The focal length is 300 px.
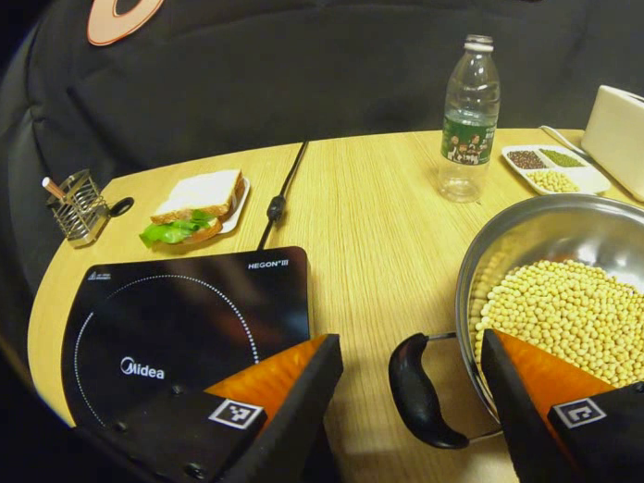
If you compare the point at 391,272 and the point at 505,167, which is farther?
the point at 505,167

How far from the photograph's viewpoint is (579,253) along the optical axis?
0.208m

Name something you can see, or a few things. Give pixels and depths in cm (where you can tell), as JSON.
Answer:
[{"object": "light wooden counter", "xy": [370, 227], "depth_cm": 30.8}, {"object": "clear plastic bottle", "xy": [468, 120]}, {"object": "black glass induction cooktop", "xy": [186, 312]}, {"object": "plate", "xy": [233, 217], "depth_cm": 35.0}, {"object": "round stainless-steel pot", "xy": [601, 246], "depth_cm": 19.5}]

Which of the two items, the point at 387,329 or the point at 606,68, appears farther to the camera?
the point at 606,68

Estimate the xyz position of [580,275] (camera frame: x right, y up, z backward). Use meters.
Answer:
(0.234, -0.045, -0.196)

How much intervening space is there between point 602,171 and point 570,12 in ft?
1.343

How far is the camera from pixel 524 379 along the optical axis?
0.082 metres

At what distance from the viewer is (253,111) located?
496 millimetres

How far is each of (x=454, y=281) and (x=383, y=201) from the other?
0.496 feet

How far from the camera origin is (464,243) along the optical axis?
269mm

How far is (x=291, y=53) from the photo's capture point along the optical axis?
16.10 inches

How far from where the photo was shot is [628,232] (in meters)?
0.171

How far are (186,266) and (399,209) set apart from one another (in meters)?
0.236

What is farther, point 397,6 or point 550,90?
point 550,90

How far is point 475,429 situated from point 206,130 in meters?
0.638

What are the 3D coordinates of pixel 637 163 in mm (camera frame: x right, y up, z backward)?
(469, 126, -239)

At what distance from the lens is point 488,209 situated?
0.305 m

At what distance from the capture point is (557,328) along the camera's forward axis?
0.167 m
